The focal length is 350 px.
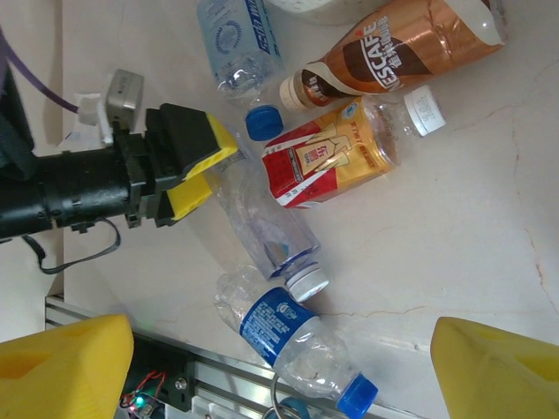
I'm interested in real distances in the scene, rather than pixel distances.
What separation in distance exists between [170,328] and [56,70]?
537 mm

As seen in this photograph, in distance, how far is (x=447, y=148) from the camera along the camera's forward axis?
252 mm

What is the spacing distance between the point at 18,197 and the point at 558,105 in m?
0.36

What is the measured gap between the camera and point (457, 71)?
24.8 cm

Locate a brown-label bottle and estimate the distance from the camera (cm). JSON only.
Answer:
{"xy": [394, 47], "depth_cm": 21.8}

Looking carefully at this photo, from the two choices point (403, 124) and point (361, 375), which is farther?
point (361, 375)

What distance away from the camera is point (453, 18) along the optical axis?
0.19m

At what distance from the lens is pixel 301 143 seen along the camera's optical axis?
256 millimetres

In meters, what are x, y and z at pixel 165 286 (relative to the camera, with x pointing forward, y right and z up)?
(0.442, -0.146, -0.098)

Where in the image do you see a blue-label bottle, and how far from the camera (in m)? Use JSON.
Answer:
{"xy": [279, 337], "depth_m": 0.269}

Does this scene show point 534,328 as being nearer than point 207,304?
Yes

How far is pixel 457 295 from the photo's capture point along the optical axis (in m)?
0.25

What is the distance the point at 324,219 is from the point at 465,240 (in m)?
0.11

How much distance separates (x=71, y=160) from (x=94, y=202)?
0.04m

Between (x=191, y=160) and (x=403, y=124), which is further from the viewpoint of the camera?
(x=191, y=160)

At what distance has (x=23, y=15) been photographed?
2.046 feet

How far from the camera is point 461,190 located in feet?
0.81

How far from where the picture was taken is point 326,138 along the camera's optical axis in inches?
9.60

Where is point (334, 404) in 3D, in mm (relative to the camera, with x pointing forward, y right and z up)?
(306, 49, -174)
